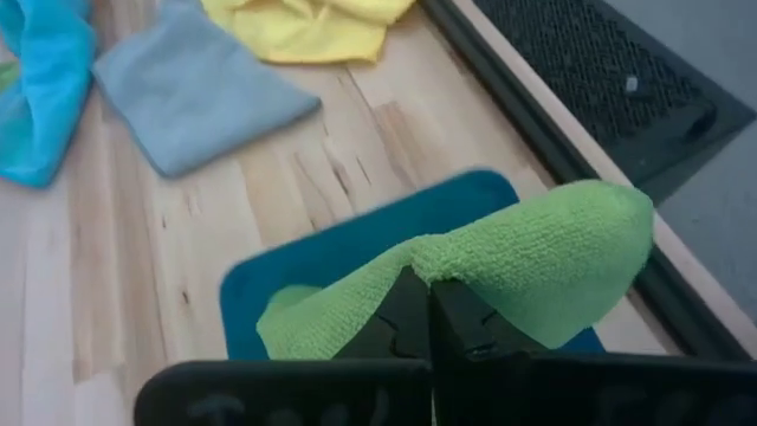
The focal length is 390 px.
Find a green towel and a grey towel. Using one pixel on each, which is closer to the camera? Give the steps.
Green towel: at (548, 258), depth ≈ 10.9 cm
Grey towel: at (198, 98), depth ≈ 37.4 cm
Compare the depths: 10.9 < 37.4
Answer: green towel
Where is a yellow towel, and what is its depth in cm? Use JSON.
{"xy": [296, 31], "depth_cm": 40.1}
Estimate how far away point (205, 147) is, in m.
0.35
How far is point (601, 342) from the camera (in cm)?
23.0
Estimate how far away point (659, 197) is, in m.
0.64
